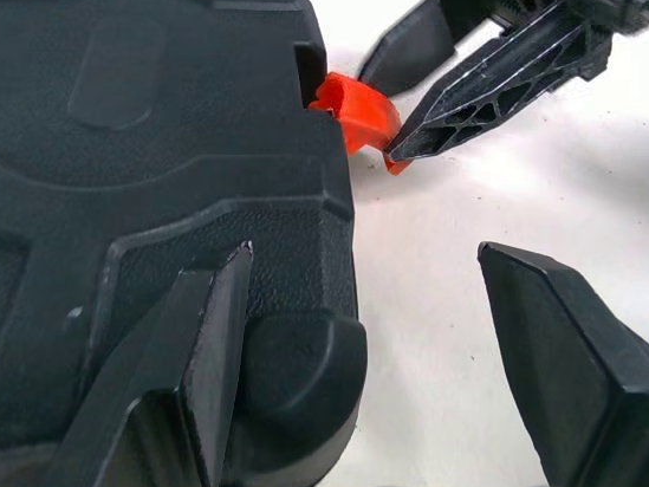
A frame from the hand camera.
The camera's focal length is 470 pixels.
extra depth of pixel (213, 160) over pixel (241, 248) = 2.2 centimeters
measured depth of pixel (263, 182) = 12.0 centimeters
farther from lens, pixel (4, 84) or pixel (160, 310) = pixel (4, 84)
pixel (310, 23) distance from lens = 16.9 centimeters
